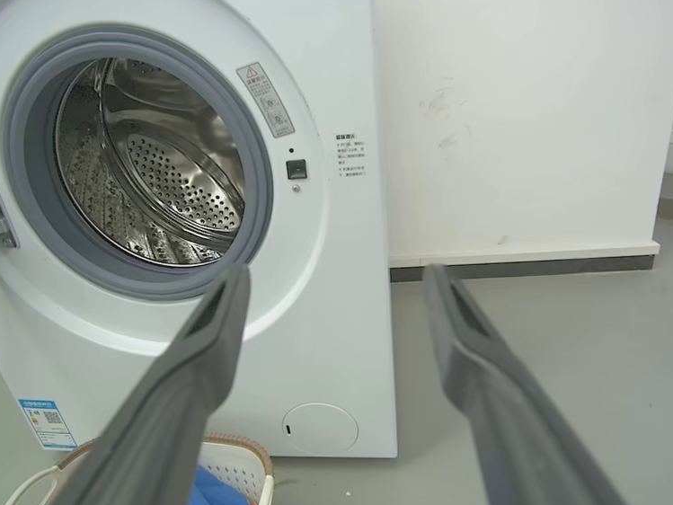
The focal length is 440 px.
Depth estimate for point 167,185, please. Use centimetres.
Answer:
I'd estimate 93.9 centimetres.
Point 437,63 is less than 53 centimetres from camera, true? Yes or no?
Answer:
No.
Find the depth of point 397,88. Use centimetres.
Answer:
Roughly 100.8 centimetres.
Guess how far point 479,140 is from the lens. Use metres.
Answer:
Around 1.039 metres.
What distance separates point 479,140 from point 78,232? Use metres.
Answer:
Straight line: 0.849 metres.
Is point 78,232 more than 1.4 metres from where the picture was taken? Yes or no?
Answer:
No.
